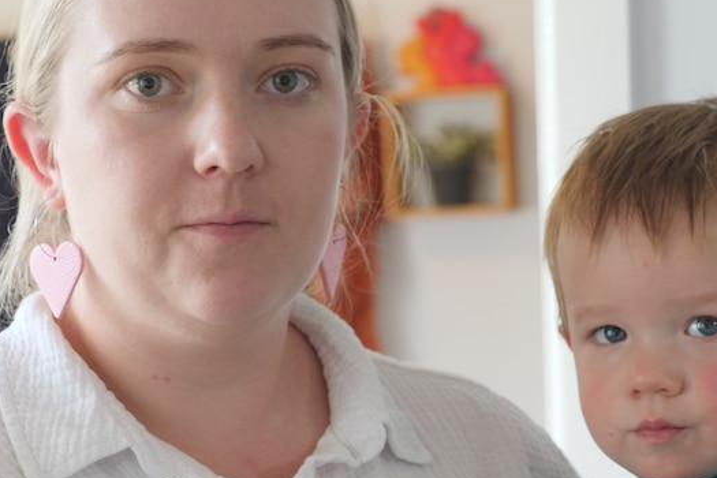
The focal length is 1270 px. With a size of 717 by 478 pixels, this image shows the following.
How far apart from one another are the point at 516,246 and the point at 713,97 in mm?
3176

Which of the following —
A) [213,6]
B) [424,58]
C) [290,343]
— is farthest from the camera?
[424,58]

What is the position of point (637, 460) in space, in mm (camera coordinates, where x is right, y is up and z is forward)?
(270, -215, 1219)

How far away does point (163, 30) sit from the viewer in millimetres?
1149

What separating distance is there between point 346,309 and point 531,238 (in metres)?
0.78

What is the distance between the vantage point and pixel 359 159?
1.66 metres

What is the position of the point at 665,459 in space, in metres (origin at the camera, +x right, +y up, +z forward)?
(0.29, -0.21, 1.20)

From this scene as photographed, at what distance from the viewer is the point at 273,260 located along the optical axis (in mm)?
1193

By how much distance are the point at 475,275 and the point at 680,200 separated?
11.0 ft

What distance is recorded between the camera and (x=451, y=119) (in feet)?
14.6

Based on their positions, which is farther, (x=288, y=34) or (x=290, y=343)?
(x=290, y=343)

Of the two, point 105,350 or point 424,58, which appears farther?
point 424,58

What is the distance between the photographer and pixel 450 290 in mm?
4546

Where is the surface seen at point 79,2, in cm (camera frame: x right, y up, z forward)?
(-26, 22, 121)

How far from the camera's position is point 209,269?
1.16 metres

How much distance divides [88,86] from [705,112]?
607 millimetres

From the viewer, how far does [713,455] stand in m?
1.19

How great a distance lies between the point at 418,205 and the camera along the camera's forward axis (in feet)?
14.6

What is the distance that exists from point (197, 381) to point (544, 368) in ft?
10.8

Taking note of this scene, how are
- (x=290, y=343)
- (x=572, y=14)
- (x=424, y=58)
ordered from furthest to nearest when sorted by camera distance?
1. (x=424, y=58)
2. (x=572, y=14)
3. (x=290, y=343)

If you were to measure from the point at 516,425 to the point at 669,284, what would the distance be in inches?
15.3

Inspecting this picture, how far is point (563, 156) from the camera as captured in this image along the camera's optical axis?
1.95m
